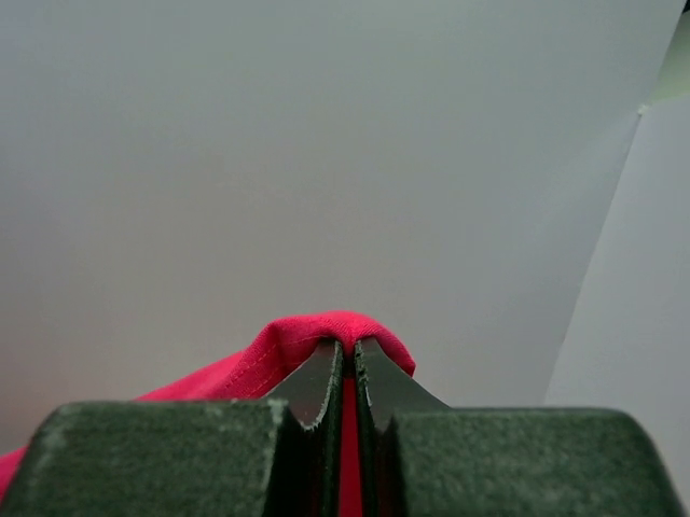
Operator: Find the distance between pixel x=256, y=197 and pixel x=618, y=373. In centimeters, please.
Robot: Approx. 59.4 centimeters.
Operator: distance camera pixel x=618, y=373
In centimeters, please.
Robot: Approx. 58.1 centimeters.
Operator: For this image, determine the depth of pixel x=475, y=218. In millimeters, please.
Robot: Approx. 677 millimeters.
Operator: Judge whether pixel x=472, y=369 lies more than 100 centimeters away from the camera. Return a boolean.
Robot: False
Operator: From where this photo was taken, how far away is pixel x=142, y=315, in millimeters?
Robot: Approx. 757 millimeters.
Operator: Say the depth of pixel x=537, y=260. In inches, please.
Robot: Approx. 27.1 inches.
